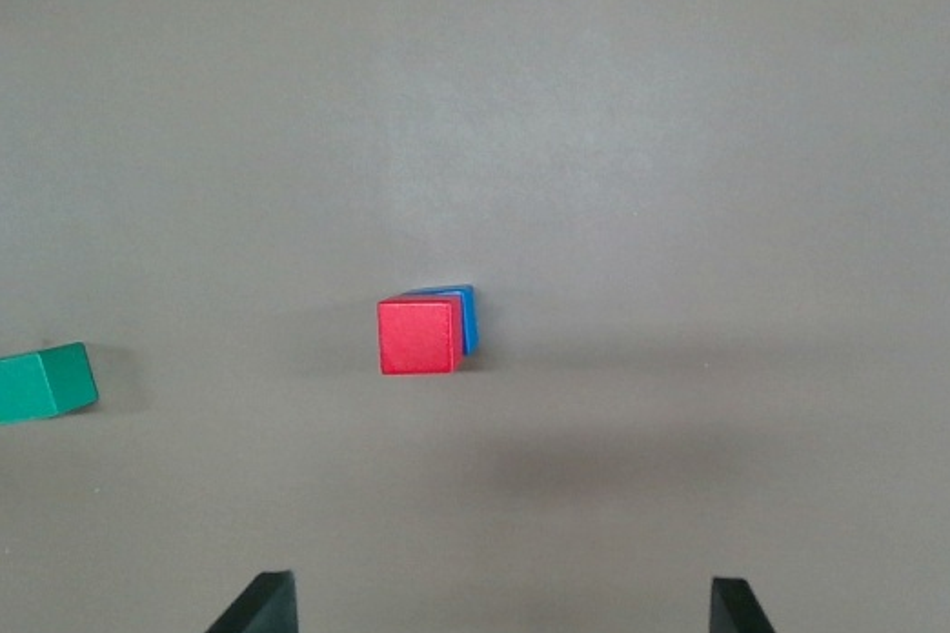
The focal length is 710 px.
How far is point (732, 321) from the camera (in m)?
0.56
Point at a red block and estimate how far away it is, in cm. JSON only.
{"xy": [415, 335], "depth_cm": 46.2}
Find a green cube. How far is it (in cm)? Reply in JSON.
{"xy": [40, 381], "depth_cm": 52.4}
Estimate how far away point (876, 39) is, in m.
0.53
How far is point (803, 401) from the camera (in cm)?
56.8
